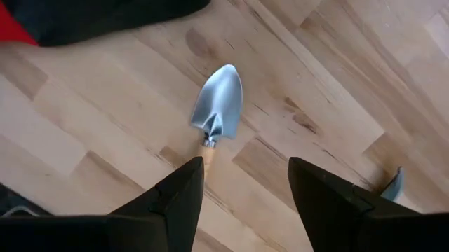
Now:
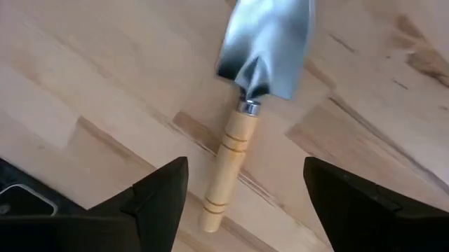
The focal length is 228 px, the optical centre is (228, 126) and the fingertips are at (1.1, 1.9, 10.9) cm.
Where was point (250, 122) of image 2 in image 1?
[210, 152]
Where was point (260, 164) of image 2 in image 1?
[217, 181]
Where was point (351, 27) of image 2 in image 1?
[263, 101]
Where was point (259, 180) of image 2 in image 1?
[217, 193]
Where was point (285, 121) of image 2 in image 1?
[231, 152]
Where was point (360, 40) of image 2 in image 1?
[269, 107]
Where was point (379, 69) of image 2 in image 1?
[279, 122]
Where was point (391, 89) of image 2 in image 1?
[288, 133]
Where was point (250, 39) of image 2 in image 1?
[211, 104]
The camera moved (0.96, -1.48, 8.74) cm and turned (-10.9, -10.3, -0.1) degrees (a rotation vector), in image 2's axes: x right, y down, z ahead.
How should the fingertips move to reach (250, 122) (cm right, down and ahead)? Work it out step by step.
Same point in image 1: (210, 152)
Lens distortion: small
Without the rotation = (210, 152) rotated by (10.9, 10.3, 0.1) degrees = (251, 108)
Parallax in y = 108 − 122 = -14 px
Pixels from centre = 108 − 126 = -18 px
Depth = (focal length × move down − pixels from centre × move ahead) / parallax = (228 × (-1.48) − (-18) × 8.74) / (-14) = (-337.44 − (-157.32)) / (-14) = -180.12 / (-14) = 12.9 cm
Right of the camera = (x − centre x) × depth / focal length = (250 − 228) × 12.9 / 228 = 1.2 cm
Down from the camera = (y − centre y) × depth / focal length = (122 − 126) × 12.9 / 228 = -0.2 cm
Offset = (right, down, depth) − fingertips = (1.2, -0.2, 12.9) − (1.1, 1.9, 10.9) = (0.1, -2.1, 2.0) cm
Between the fingers? no
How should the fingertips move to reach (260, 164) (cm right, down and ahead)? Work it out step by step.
Same point in image 1: (217, 181)
Lens distortion: small
Without the rotation = (217, 181) rotated by (10.9, 10.3, 0.1) degrees = (258, 137)
Parallax in y = 137 − 164 = -27 px
Pixels from centre = 137 − 126 = 11 px
Depth = (focal length × move down − pixels from centre × move ahead) / parallax = (228 × (-1.48) − 11 × 8.74) / (-27) = (-337.44 − 96.14) / (-27) = -433.58 / (-27) = 16.1 cm
Right of the camera = (x − centre x) × depth / focal length = (260 − 228) × 16.1 / 228 = 2.3 cm
Down from the camera = (y − centre y) × depth / focal length = (164 − 126) × 16.1 / 228 = 2.7 cm
Offset = (right, down, depth) − fingertips = (2.3, 2.7, 16.1) − (1.1, 1.9, 10.9) = (1.2, 0.8, 5.2) cm
Between the fingers? no
